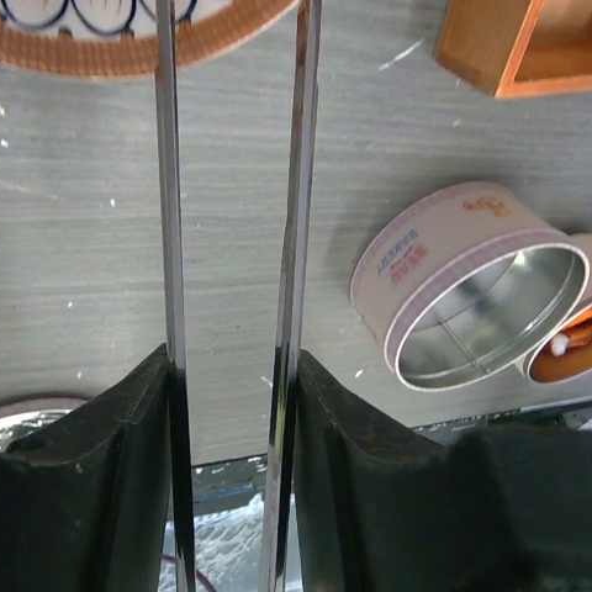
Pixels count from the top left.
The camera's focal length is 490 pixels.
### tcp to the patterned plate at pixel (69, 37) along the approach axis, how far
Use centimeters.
around 9.2 cm

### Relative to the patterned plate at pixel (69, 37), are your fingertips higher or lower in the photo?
lower

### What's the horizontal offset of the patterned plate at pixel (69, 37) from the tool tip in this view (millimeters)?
56 mm to the left

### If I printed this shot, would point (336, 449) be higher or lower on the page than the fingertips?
lower

